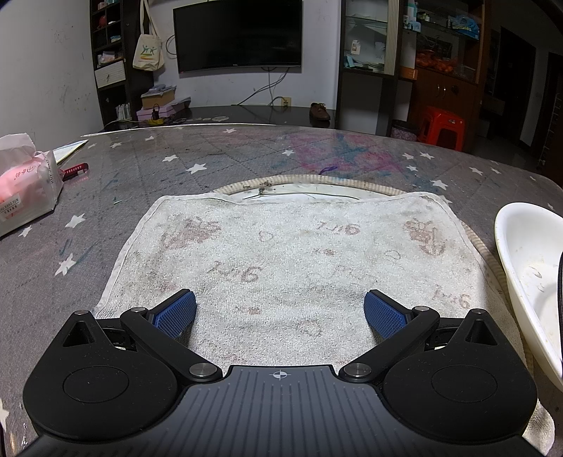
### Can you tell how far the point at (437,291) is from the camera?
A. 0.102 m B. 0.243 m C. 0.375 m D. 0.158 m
D. 0.158 m

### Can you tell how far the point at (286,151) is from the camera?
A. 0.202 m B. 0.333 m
B. 0.333 m

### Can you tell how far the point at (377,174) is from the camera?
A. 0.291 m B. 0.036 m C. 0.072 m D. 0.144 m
A. 0.291 m

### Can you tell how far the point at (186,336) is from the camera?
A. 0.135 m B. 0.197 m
A. 0.135 m

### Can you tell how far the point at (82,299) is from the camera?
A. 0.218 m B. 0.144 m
B. 0.144 m

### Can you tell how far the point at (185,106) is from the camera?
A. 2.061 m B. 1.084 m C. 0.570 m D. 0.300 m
A. 2.061 m

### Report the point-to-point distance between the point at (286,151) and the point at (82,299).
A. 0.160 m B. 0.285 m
B. 0.285 m

